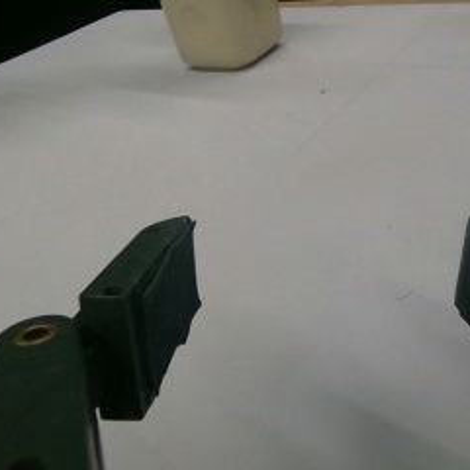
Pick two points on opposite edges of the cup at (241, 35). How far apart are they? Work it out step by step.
Real size ~ 9.5 cm
Edges: (173, 35), (281, 35)
Size in the image = 281 - 173 = 108 px
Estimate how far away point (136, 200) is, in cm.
24.1
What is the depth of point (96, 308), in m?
0.065
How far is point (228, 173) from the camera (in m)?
0.247
